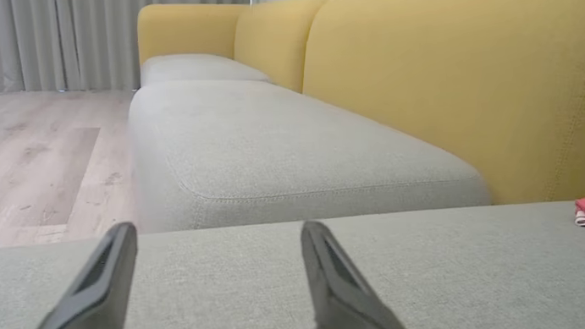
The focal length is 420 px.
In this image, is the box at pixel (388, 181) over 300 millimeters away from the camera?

Can't see any box

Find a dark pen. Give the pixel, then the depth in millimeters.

No dark pen in view

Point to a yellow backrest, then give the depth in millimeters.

(521, 64), 766 millimeters

